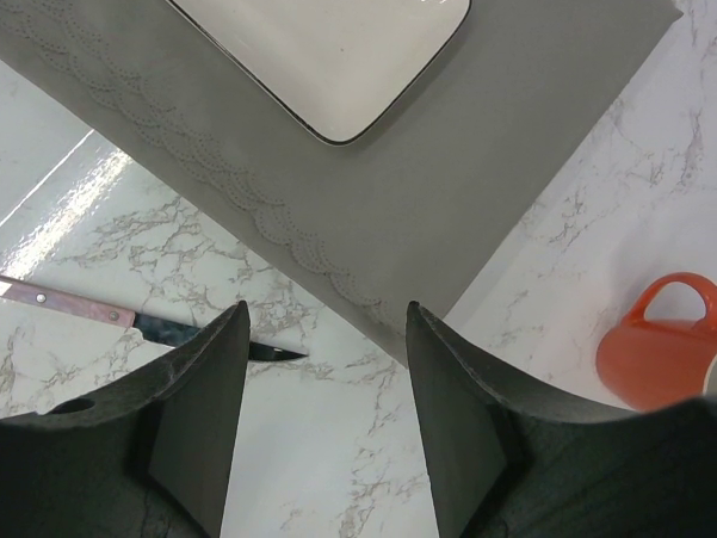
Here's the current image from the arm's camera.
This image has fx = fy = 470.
Horizontally, the grey placemat seen at (x=391, y=218) is offset from the gripper to the right.
Horizontally, the handle seen at (x=708, y=290) is offset from the gripper to the right.
The distance from the fingertips to the glossy white plate seen at (x=333, y=37) is 242 mm.
